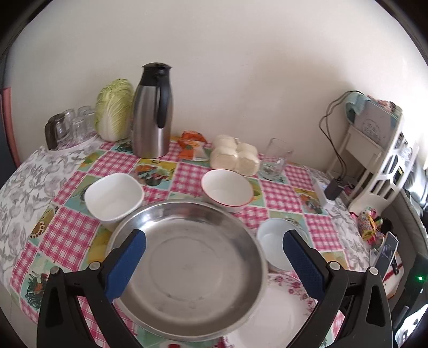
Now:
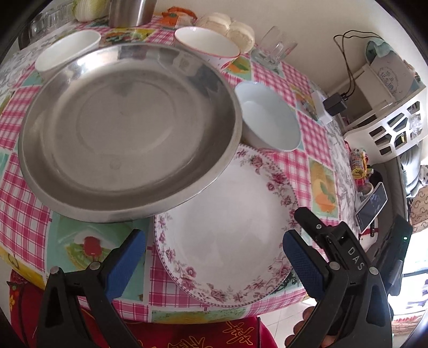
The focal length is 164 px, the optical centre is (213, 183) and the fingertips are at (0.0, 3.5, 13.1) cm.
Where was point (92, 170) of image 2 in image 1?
[176, 309]
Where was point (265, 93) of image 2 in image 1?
[278, 223]
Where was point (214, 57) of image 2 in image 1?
[237, 207]
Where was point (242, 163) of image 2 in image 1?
[269, 282]
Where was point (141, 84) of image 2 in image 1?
[189, 238]
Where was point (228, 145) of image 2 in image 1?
[260, 285]
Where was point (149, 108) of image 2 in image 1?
[201, 261]
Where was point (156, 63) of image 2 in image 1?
[195, 218]
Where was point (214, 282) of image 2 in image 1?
out of view
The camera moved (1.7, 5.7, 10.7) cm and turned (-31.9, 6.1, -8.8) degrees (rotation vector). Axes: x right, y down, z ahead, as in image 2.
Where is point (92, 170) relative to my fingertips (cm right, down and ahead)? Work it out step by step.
Match in image 1: (176, 309)
Lens distortion: too large to triangulate
Depth by eye ≈ 11.3 cm
Right of the camera ≈ -10.4 cm
Down from the camera ≈ -1.2 cm
From the fingertips = (right, down, depth) − fingertips = (-10.4, -1.2, 11.3) − (0.0, 3.5, 13.1) = (-10.4, -4.7, -1.8) cm
Between the fingers? no
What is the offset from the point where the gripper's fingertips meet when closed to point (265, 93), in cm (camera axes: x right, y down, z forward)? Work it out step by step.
Match in image 1: (278, 223)
Lens distortion: too large to triangulate
Depth by eye ≈ 22.2 cm
Right of the camera ≈ 8.3 cm
Down from the camera ≈ -14.3 cm
From the fingertips = (right, down, depth) − fingertips = (8.3, -14.3, 22.2) − (0.0, 3.5, 13.1) = (8.3, -17.8, 9.1) cm
Between the fingers? no
